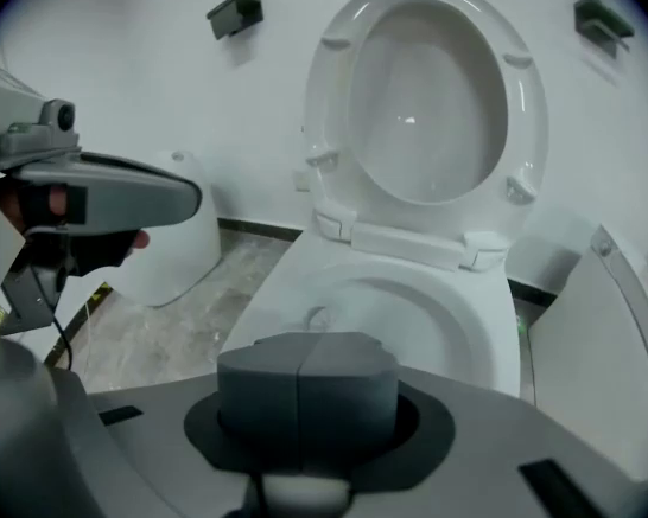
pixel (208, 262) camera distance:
735 millimetres
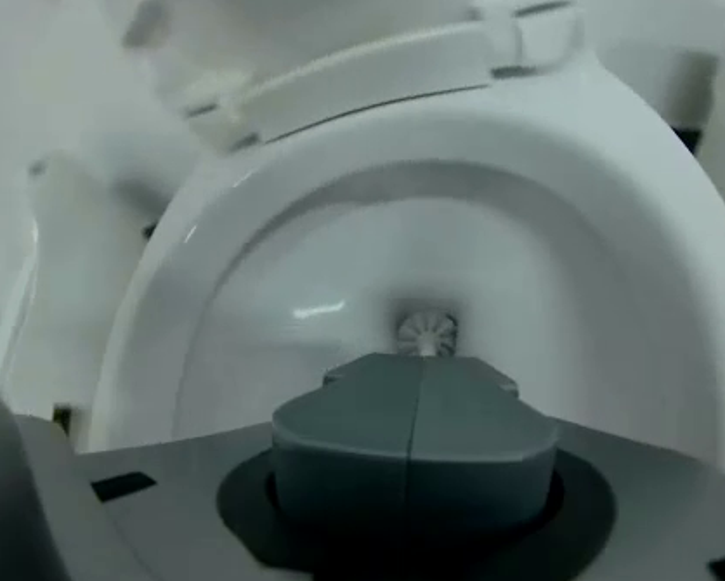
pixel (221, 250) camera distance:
189 millimetres
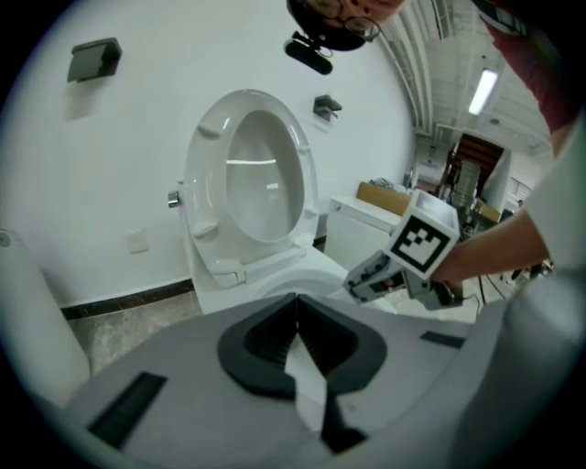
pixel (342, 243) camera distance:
920 millimetres
